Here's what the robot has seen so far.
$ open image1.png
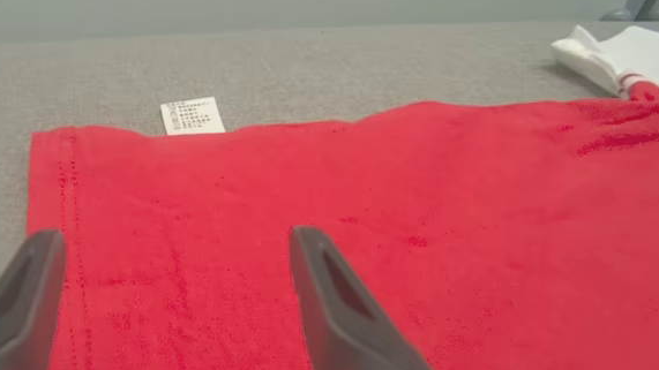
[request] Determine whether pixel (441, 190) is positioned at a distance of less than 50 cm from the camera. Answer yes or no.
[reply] Yes
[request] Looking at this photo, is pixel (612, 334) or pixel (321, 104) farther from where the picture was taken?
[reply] Pixel (321, 104)
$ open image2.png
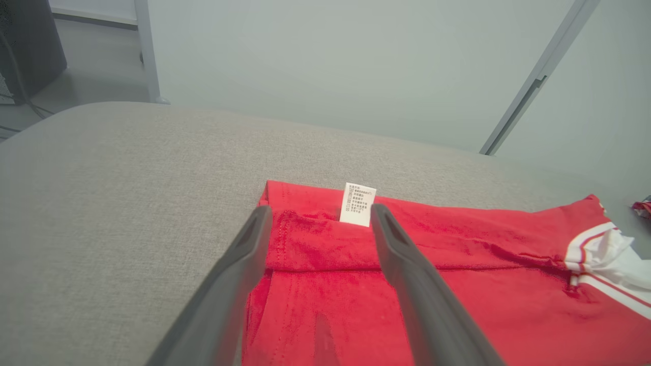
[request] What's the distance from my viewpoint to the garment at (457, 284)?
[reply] About 19.1 cm
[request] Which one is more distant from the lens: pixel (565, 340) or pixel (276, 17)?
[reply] Pixel (276, 17)
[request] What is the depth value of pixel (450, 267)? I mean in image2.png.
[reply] About 19.9 cm
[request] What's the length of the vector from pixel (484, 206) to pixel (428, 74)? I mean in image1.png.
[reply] About 10.7 cm
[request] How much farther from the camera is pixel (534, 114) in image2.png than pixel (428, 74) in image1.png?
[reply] 40.9 cm
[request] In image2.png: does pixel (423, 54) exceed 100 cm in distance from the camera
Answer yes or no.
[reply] No
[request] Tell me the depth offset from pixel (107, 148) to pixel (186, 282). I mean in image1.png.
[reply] About -4.1 cm
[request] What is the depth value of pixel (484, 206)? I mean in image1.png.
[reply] About 22.4 cm
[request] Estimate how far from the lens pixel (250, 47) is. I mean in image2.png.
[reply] About 54.6 cm
